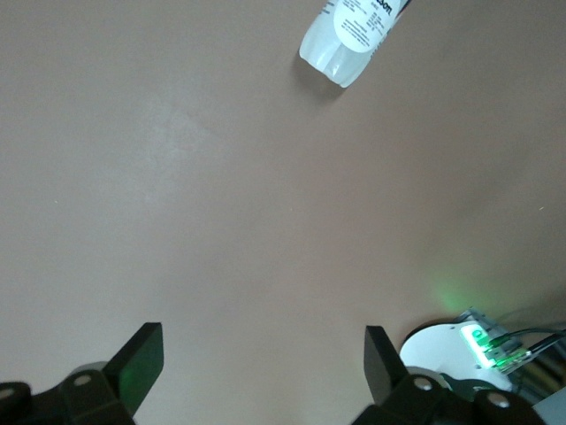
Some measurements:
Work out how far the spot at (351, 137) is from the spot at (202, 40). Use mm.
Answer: 224 mm
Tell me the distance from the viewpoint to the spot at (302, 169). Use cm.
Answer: Depth: 48.7 cm.
